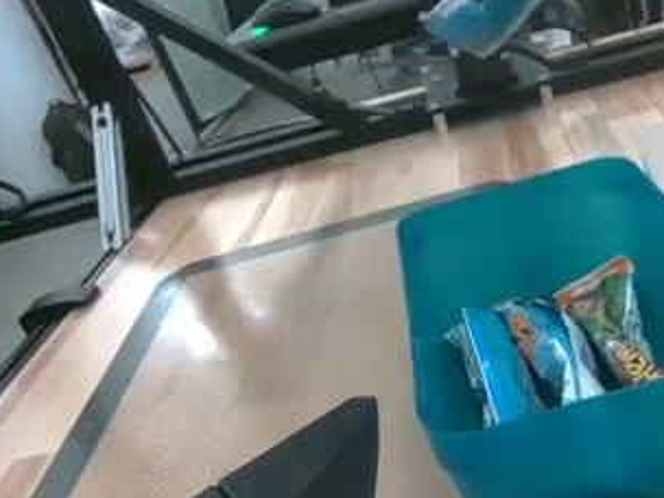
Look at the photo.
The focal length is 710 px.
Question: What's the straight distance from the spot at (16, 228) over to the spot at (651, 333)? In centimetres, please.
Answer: 69.3

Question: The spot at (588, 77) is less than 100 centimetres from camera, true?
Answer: yes

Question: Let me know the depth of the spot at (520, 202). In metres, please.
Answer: 0.371

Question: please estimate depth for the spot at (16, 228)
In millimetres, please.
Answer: 824

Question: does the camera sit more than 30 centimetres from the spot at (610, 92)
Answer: yes

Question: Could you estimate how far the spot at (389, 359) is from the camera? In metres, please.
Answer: 0.391

